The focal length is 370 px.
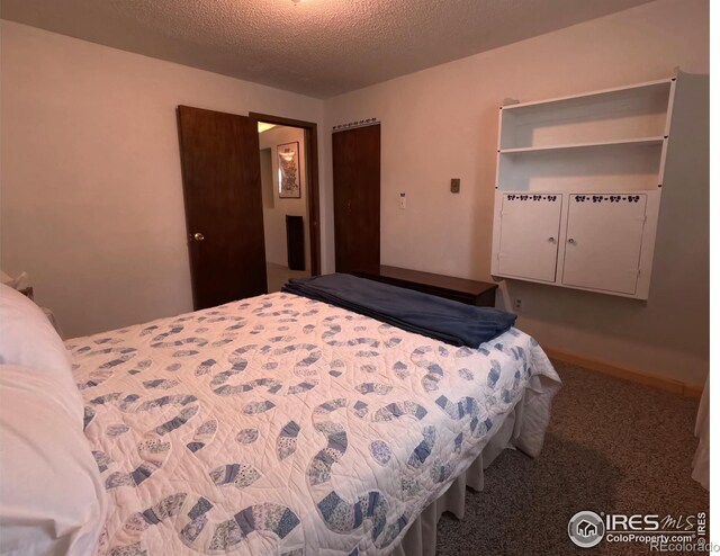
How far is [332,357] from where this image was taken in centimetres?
149

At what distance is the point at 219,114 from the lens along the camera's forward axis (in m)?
3.27

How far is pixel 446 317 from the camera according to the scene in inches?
69.1

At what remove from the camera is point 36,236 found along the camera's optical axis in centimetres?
261

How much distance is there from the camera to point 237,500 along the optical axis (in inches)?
32.0

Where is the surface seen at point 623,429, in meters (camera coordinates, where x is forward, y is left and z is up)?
(2.04, -1.46, -0.83)

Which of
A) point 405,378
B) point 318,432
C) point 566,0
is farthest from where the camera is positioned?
point 566,0

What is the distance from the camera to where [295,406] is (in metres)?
1.14

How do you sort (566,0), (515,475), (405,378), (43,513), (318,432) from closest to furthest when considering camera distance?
(43,513)
(318,432)
(405,378)
(515,475)
(566,0)

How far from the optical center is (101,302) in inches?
116

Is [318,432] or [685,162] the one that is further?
[685,162]

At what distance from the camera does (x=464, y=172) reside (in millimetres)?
3174

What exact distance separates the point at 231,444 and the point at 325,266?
3660mm

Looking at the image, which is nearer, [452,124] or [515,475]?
[515,475]

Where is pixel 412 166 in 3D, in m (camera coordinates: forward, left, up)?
(3.52, -0.50, 1.07)

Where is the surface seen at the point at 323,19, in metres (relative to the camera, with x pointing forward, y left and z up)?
(2.36, 0.23, 1.65)

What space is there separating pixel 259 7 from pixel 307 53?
736 millimetres

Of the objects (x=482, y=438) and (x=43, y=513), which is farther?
(x=482, y=438)

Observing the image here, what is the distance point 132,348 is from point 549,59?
316cm

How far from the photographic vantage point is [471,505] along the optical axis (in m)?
1.56

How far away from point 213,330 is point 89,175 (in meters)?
1.95

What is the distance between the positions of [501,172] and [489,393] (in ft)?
6.52

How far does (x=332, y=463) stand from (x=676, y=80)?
8.97 feet
